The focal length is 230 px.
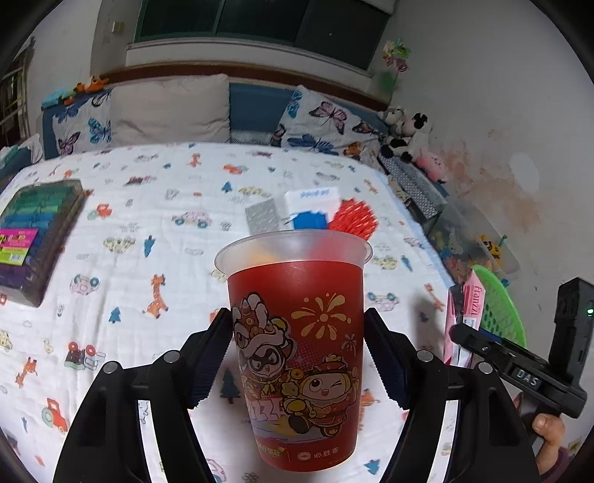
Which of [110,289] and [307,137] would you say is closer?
[110,289]

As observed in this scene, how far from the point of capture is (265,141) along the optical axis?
109.7 cm

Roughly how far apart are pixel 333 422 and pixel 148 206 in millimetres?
333

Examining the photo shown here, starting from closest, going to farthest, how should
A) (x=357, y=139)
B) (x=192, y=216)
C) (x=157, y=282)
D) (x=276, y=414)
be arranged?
(x=276, y=414) → (x=157, y=282) → (x=192, y=216) → (x=357, y=139)

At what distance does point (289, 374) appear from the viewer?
0.271ft

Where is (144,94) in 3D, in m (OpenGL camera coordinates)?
(-0.667, 0.692, -0.652)

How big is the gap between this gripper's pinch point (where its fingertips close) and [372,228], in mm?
134

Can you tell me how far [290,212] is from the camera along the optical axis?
0.20 metres

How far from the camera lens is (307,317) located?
3.46 inches

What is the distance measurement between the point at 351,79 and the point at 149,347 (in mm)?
2165

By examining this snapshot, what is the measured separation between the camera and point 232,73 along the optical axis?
3.350 feet

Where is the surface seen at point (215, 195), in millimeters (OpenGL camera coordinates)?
(-123, 88, -325)

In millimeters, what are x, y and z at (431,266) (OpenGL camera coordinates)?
(239, -24, -355)

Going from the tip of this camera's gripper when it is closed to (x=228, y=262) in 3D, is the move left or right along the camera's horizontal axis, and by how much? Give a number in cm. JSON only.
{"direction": "left", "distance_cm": 3.2}

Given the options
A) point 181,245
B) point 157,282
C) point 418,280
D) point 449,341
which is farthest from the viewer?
point 418,280

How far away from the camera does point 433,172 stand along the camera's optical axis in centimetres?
103.9

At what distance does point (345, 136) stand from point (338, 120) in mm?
99

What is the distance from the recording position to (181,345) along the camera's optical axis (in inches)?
7.02

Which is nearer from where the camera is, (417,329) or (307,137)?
(417,329)

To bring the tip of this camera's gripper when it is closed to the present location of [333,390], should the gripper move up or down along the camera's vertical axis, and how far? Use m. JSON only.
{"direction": "down", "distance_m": 0.023}

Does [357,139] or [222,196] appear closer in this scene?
[222,196]

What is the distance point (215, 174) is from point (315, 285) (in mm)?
341

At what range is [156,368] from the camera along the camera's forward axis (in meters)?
0.06

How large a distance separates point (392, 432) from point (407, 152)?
131.7cm

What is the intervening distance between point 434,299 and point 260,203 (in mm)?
287

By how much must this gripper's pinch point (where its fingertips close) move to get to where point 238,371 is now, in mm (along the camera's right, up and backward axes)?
(-51, -71, -48)

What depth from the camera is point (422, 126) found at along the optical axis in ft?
3.36
